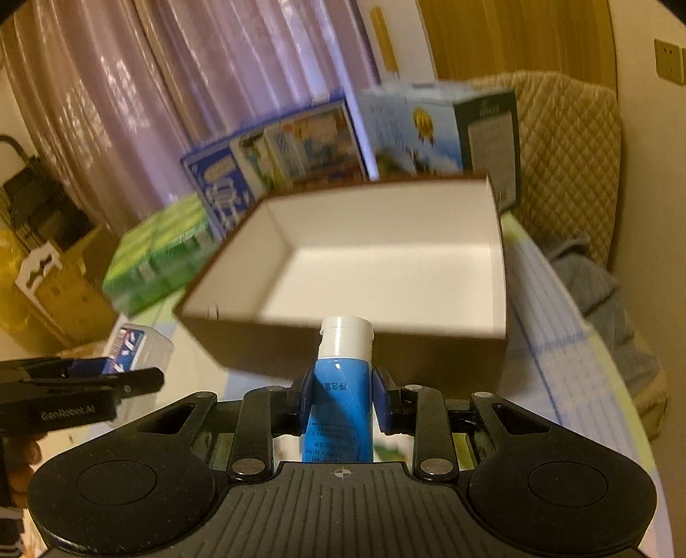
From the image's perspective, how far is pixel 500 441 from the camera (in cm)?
6.1

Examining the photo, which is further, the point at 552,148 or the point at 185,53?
the point at 185,53

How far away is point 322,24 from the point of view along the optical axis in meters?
0.959

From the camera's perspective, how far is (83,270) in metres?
0.892

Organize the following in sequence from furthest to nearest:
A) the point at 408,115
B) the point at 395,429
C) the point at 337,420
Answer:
the point at 408,115 → the point at 337,420 → the point at 395,429

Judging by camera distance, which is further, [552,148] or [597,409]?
[552,148]

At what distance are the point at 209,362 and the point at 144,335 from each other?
0.233 m

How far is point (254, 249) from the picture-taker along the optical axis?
0.468 metres

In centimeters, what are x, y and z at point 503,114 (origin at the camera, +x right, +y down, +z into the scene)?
(22.4, -25.2, 35.2)

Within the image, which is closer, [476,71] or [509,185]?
[509,185]

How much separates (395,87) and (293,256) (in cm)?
35.0

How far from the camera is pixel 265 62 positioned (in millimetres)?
1046

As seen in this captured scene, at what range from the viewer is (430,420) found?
2.96 inches

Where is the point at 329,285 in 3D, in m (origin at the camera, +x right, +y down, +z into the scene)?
(-0.018, -0.017, 0.464)

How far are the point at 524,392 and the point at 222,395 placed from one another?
350mm

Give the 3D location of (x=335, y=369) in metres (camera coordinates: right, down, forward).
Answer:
(-0.003, 0.030, 0.130)

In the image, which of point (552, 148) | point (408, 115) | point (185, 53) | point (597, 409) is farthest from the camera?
point (185, 53)

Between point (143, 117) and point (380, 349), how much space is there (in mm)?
1587

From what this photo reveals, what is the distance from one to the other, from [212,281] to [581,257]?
713 mm

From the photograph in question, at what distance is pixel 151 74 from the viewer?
98.4cm

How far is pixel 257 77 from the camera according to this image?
109.7cm

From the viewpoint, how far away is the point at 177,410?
3.09 inches

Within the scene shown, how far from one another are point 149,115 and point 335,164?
4.233 ft
